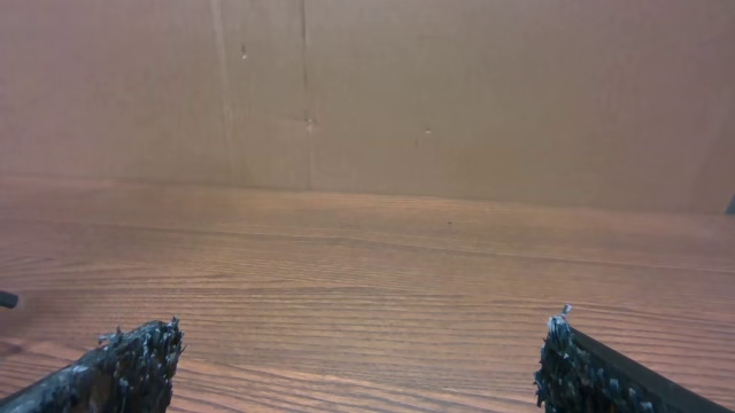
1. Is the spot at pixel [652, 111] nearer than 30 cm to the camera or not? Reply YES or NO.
NO.
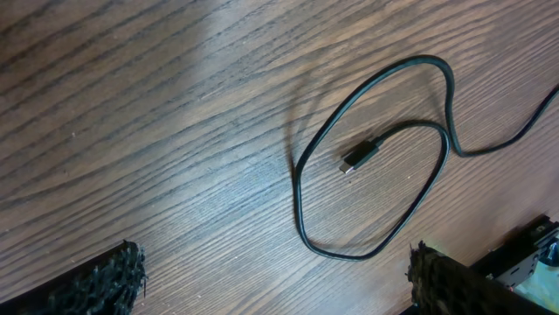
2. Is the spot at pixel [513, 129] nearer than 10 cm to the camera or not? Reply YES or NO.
NO.
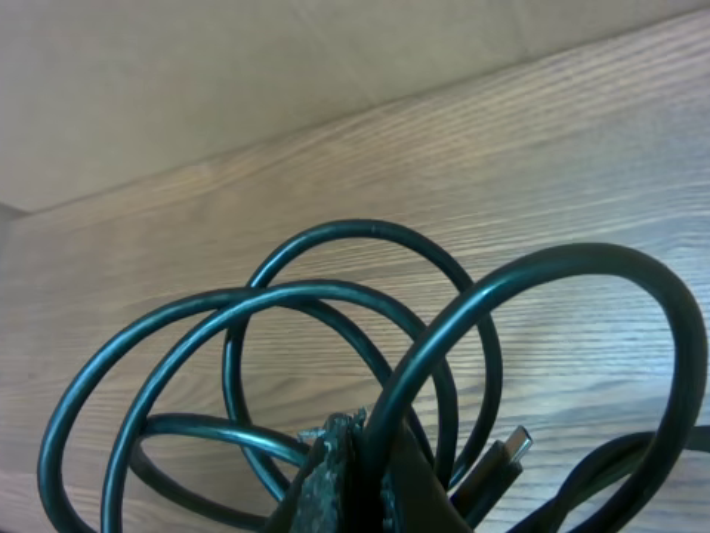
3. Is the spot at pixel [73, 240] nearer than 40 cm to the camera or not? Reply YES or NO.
NO.
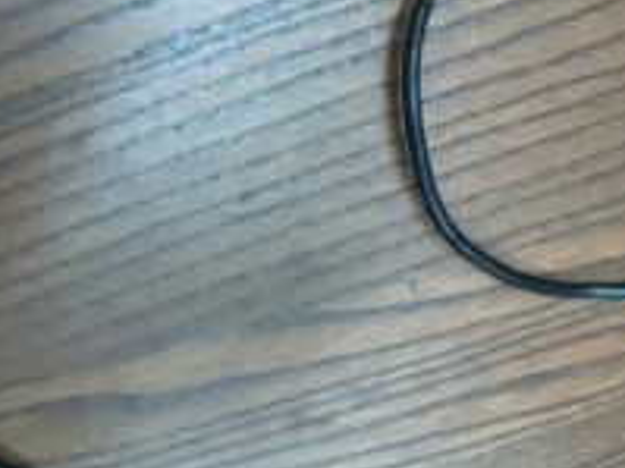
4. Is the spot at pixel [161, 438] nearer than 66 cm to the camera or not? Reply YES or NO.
YES.
